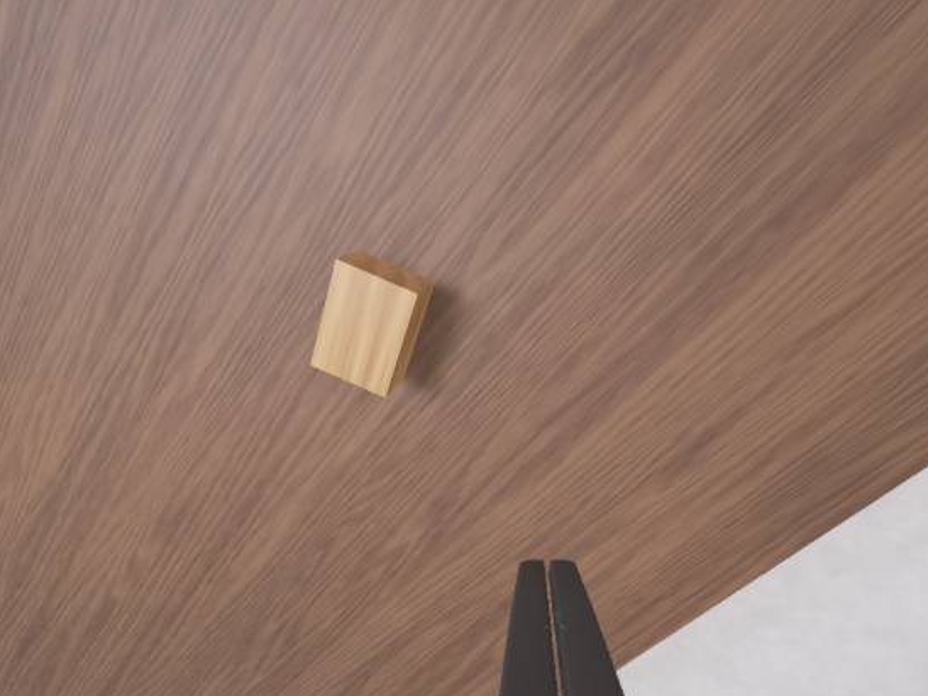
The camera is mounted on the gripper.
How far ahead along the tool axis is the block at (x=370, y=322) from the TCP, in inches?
3.8 in in the pointing direction.
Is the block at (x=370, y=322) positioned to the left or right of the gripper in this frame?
Left, no doubt.
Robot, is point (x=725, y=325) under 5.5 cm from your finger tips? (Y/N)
N
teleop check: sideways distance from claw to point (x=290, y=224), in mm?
It's 91 mm left.
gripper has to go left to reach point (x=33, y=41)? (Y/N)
Y
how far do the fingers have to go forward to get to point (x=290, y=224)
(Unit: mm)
That'd be 121 mm.
